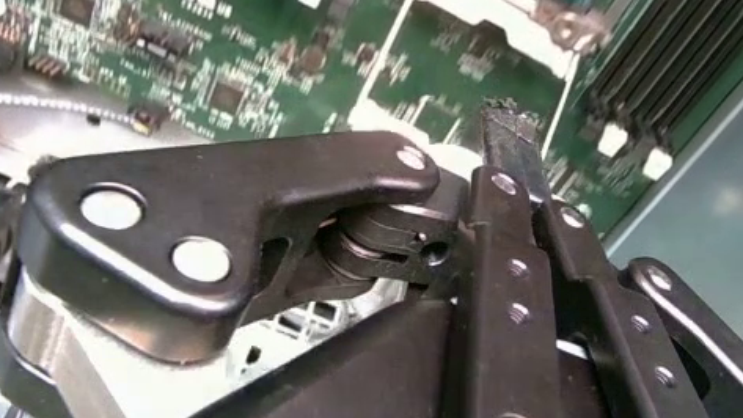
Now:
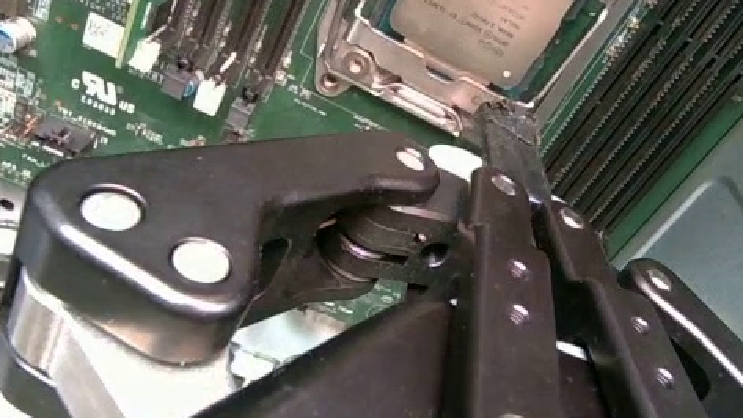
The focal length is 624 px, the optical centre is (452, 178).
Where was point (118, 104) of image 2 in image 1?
[216, 8]
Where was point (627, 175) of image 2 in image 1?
[690, 73]
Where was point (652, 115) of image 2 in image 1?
[716, 12]
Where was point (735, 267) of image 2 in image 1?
out of view
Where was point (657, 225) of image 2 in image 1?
[716, 123]
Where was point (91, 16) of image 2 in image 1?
out of view
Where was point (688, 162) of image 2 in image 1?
out of view
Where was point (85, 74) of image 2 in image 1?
out of view
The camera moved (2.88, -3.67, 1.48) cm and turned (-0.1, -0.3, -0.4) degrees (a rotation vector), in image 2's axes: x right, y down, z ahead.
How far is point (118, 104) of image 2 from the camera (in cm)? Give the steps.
Same point in image 1: (216, 8)
Lens distortion: small
With the camera's turn undone = (216, 8) rotated by (0.1, 0.3, 0.4) degrees = (221, 6)
Parallax in x = 221 - 118 = 103 px
Pixels from centre = 221 - 452 = -231 px
Depth = (focal length × move right - pixels from centre × move ahead) / parallax = (624 × 2.88 - (-231) × 1.48) / 103 = (1797.12 - (-341.88)) / 103 = 2139 / 103 = 20.8 cm
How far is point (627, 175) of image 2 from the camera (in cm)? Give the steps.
Same point in image 1: (690, 73)
Lens distortion: small
With the camera's turn undone = (690, 73) rotated by (0.1, 0.3, 0.4) degrees = (695, 73)
Parallax in y = 73 - 175 = -102 px
Pixels from centre = 73 - 178 = -105 px
Depth = (focal length × move down - pixels from centre × move ahead) / parallax = (624 × (-3.67) - (-105) × 1.48) / (-102) = (-2290.08 - (-155.4)) / (-102) = -2134.68 / (-102) = 20.9 cm
